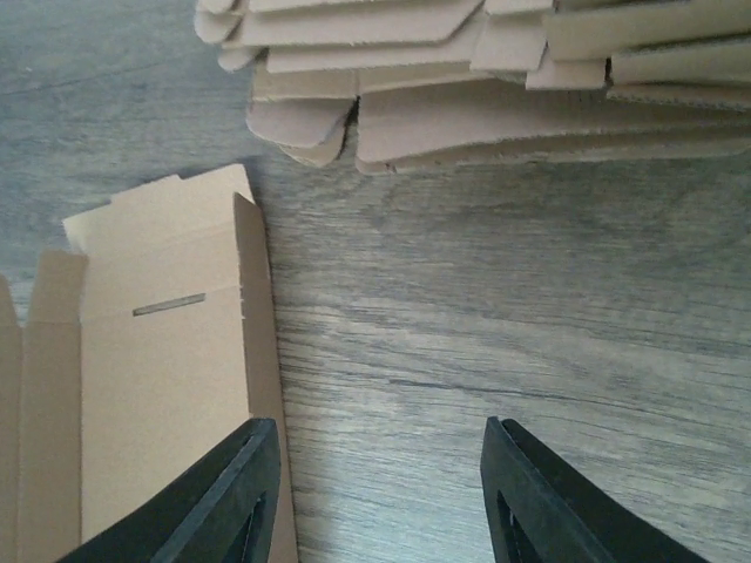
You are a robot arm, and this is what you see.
Figure out if the end effector must move up or down in its own image frame to point at the cardboard strip @ 420,20. Use a full sentence.
=> In the camera picture, the vertical way to aim at the cardboard strip @ 420,20 is up.
Give the along-axis distance from the fingertip plane to the box @ 149,346. Use cm. Use a full sentence.
=> Measured along the approach axis, the fingertips are short of the box @ 149,346 by 14.1 cm.
If the hand keeps moving straight where it points, how far until the fingertips are level with the cardboard strip @ 420,20 in cm? Use a full sentence.
=> Ignoring sideways offset, the cardboard strip @ 420,20 is ahead of the fingertips along the approach axis by 14.9 cm.
How far to the left or right of where the gripper is pointing is the cardboard strip @ 420,20 in cm? Use a full sentence.
=> Relative to the jaws, the side-to-side position of the cardboard strip @ 420,20 is 1.6 cm right.
What side-to-side motion aligns the claw with the box @ 149,346 in cm? Use a full sentence.
=> To line the gripper up with the box @ 149,346, it needs to move 12.8 cm left.
